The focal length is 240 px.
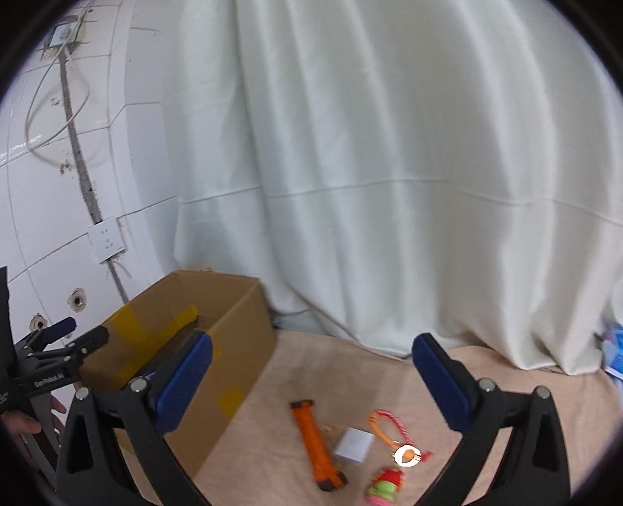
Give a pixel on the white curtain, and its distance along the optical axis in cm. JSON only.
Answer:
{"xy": [389, 175], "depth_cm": 28.8}

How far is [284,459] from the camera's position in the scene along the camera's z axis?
0.788 ft

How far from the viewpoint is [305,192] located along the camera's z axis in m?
0.307

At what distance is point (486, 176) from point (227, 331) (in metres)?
0.364

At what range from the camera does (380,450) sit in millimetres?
231

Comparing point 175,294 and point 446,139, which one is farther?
point 175,294

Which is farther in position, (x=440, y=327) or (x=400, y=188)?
(x=440, y=327)

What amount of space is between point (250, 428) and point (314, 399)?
111mm

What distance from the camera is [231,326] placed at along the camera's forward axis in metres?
0.309

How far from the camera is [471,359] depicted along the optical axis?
1.040 feet

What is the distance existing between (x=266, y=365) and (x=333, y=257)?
0.230 metres

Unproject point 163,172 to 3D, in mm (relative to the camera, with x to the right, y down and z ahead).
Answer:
(-335, -208, 440)

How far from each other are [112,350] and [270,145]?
1.357ft

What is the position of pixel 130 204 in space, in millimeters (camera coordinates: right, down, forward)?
(-425, -141, 434)

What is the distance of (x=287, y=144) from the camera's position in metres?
0.277

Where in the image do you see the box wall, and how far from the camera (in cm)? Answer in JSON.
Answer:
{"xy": [234, 350], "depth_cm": 31.5}

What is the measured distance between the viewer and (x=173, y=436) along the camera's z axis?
7.67 inches

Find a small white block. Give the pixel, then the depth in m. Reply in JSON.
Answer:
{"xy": [354, 448], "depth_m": 0.225}

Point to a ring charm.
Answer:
[389, 430]

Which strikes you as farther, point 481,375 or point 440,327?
point 440,327

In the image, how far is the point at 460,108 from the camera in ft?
0.598
